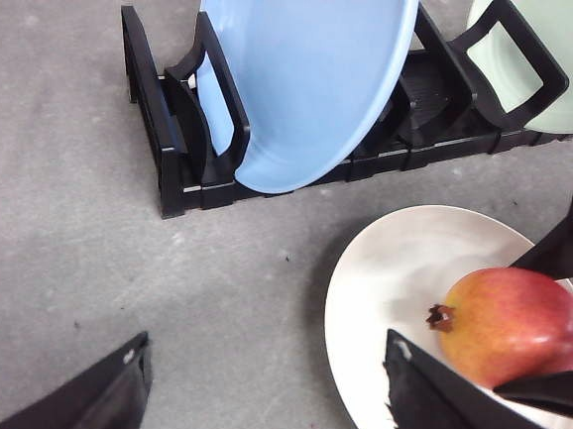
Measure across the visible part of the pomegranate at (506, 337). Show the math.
Physical size ≈ 6.5 cm
Endpoints: (490, 268), (517, 379)
Size in pixels = √((517 − 490)² + (379 − 268)²) = 114 px
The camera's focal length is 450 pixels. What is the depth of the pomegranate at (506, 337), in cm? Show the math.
Depth = focal length × physical size / size in pixels = 450 × 6.5 / 114 = 25.7 cm
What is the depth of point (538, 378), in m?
0.23
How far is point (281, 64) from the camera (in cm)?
32.0
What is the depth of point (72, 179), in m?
0.33
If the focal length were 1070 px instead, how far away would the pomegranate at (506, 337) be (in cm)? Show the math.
Depth = focal length × physical size / size in pixels = 1070 × 6.5 / 114 = 61.0 cm
